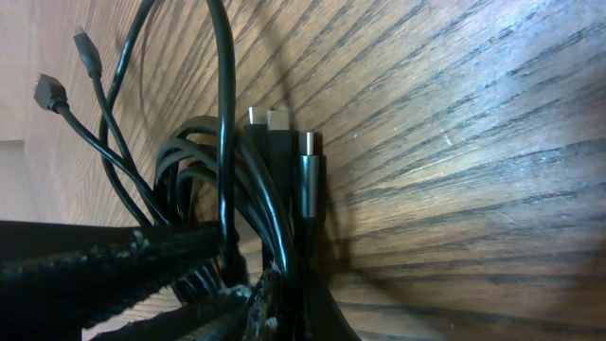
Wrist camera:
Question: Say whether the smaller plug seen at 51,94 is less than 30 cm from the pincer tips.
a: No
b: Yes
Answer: b: Yes

